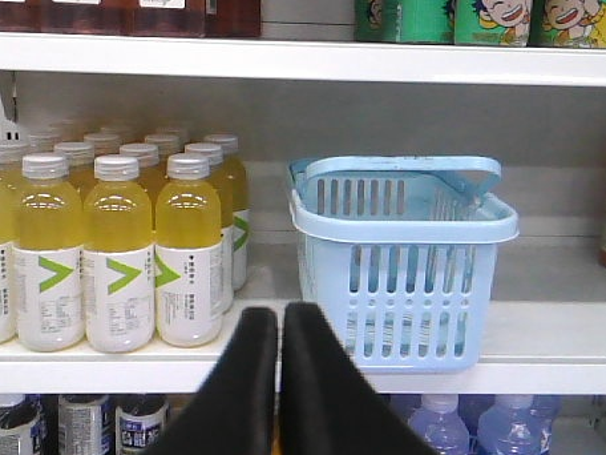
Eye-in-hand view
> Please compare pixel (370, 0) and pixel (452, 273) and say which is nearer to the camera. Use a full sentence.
Between pixel (452, 273) and pixel (370, 0), the nearer to the camera turns out to be pixel (452, 273).
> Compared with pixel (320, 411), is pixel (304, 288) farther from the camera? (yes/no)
yes
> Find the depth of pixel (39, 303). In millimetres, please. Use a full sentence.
The camera is separated from pixel (39, 303) by 609 mm.
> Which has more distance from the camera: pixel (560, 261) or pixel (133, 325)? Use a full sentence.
Between pixel (560, 261) and pixel (133, 325), the one that lies farther from the camera is pixel (560, 261).
